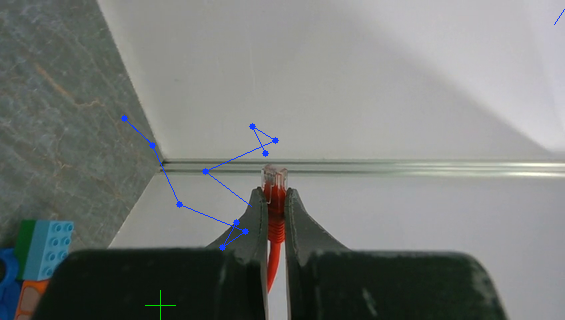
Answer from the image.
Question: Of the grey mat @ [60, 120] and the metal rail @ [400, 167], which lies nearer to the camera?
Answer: The grey mat.

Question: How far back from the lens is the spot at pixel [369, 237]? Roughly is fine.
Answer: Approx. 534 millimetres.

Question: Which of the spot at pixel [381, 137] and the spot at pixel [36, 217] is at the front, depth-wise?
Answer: The spot at pixel [36, 217].

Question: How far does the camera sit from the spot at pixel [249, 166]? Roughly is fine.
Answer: Approx. 679 millimetres.

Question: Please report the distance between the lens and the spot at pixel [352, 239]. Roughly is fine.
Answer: Approx. 531 millimetres.

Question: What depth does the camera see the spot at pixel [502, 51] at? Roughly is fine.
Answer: Approx. 494 millimetres.

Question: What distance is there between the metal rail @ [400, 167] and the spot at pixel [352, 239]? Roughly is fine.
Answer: Approx. 232 millimetres.

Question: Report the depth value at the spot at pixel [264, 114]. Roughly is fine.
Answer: Approx. 610 millimetres.

